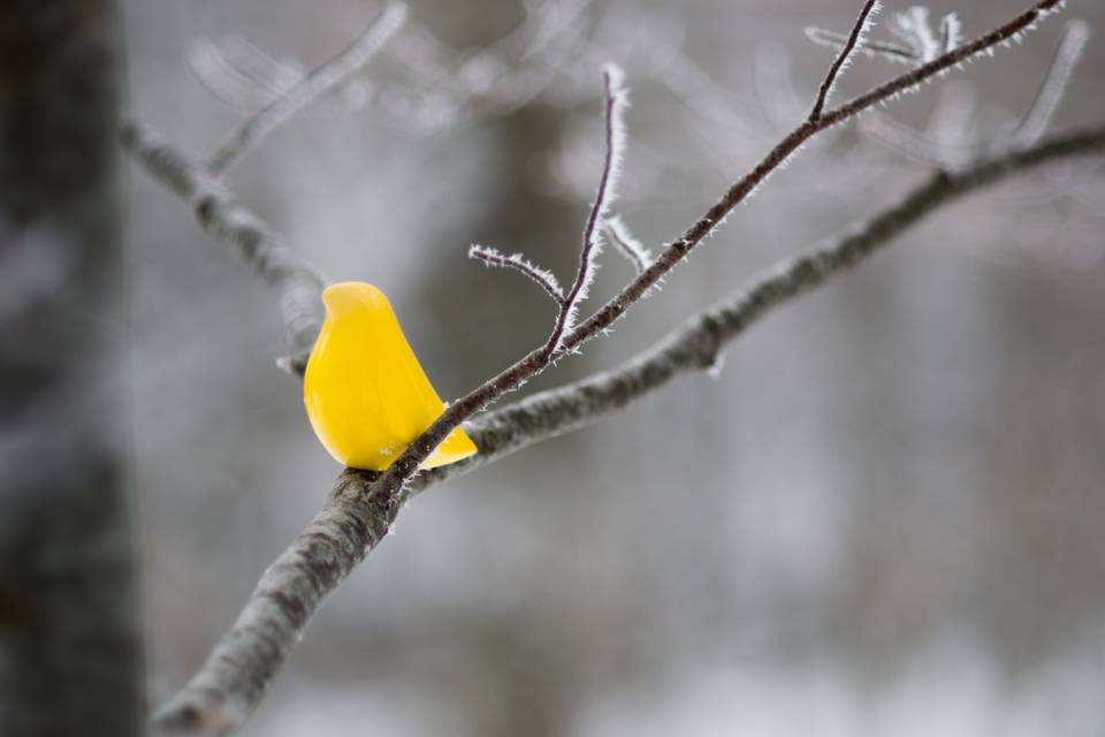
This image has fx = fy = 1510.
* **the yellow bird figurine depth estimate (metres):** 0.572
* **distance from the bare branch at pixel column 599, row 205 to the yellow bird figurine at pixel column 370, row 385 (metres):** 0.130
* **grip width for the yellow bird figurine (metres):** 0.046
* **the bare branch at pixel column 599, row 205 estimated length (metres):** 0.097
